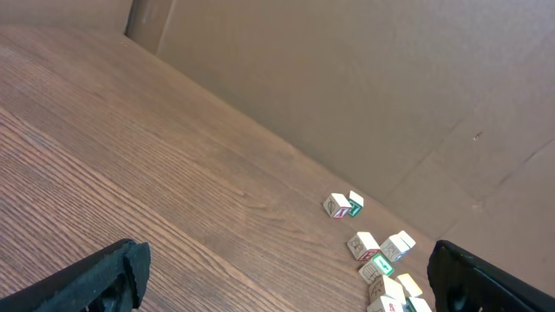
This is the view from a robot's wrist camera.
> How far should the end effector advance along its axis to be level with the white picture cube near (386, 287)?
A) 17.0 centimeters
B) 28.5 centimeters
A
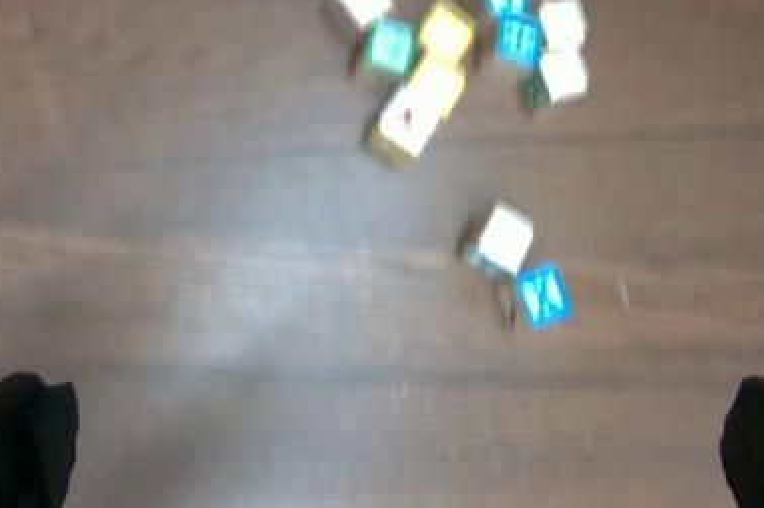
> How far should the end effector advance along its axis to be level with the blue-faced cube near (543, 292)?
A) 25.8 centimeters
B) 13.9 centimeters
A
